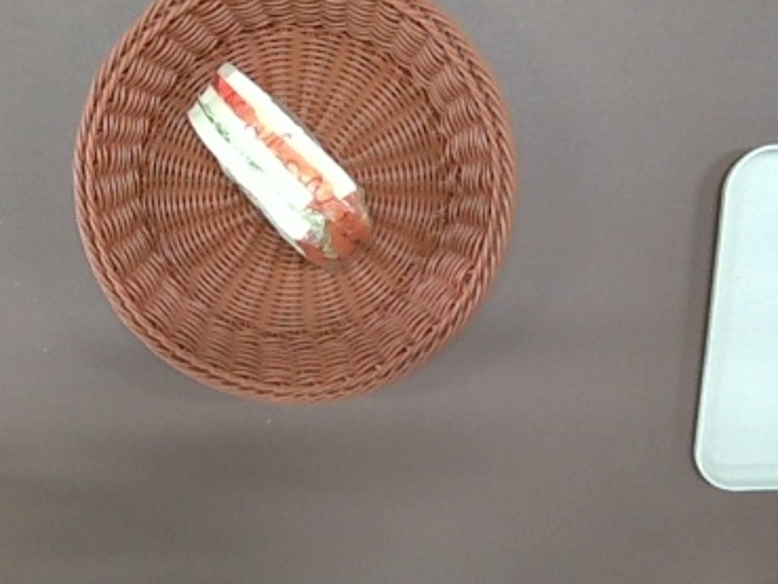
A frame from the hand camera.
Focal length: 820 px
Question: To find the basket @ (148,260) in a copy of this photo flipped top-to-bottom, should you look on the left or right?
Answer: left

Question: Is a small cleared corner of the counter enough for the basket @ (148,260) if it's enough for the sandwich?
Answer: no

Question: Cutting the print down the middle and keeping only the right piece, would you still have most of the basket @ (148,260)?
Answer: no

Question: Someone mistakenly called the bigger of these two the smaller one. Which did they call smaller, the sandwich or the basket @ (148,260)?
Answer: the basket

